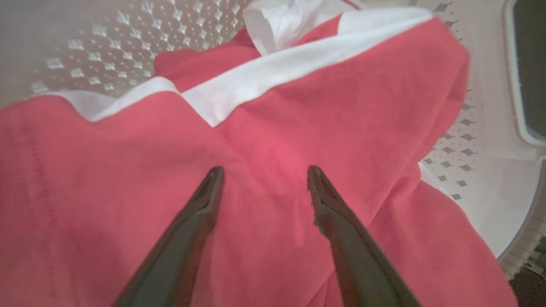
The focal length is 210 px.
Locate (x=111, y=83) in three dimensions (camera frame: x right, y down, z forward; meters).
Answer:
(-0.090, -0.035, 0.114)

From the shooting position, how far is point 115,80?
0.375 feet

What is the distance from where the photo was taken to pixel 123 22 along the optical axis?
90 millimetres

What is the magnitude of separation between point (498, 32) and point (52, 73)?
0.806 ft

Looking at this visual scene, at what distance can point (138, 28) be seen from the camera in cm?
9.7

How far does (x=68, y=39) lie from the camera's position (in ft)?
0.264

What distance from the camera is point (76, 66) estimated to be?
0.092 meters

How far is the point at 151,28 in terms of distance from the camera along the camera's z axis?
102 mm

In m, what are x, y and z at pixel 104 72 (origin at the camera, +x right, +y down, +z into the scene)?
(-0.087, -0.039, 0.105)

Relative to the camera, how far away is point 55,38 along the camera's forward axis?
76 mm

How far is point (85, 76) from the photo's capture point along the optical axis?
0.100 metres

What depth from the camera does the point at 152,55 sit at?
117 mm

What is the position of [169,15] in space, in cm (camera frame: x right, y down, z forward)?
(-5.0, -6.5, 10.1)

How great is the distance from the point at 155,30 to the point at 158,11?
0.47 inches

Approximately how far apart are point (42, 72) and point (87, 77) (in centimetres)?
1.9

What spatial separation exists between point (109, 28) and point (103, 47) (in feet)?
0.037
